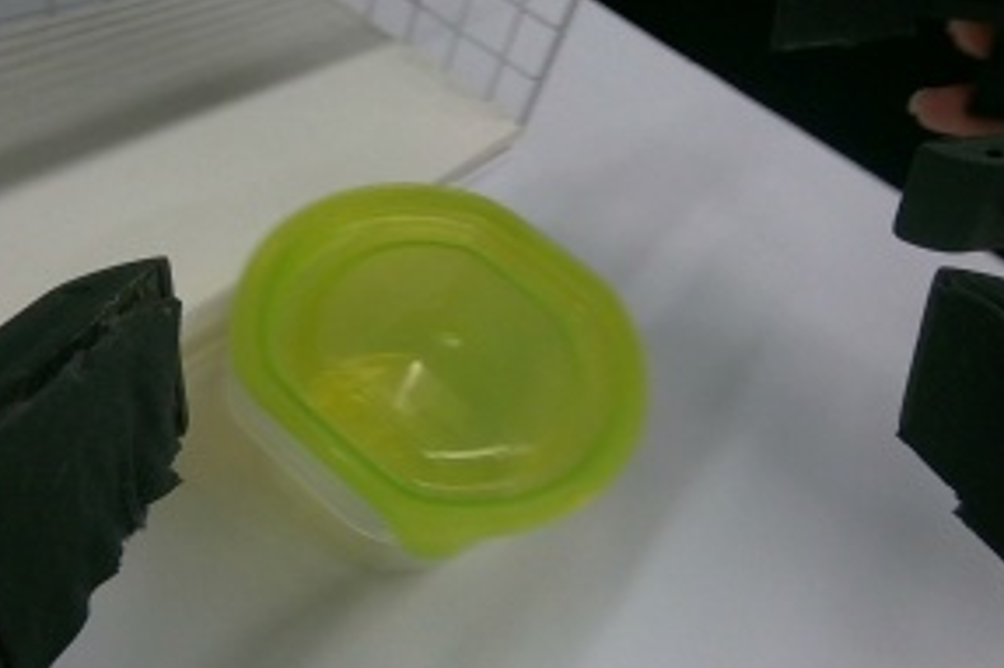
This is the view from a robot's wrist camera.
How wide does the hand have to open to take the lime-green lid? Give it in millimeters. Number only. 101
